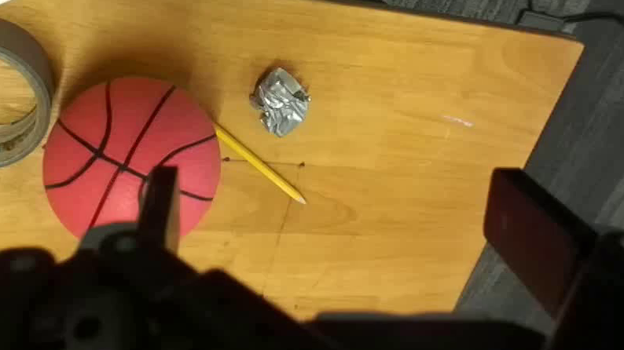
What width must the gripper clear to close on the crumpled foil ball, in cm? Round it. 5 cm
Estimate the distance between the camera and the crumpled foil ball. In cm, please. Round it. 45 cm
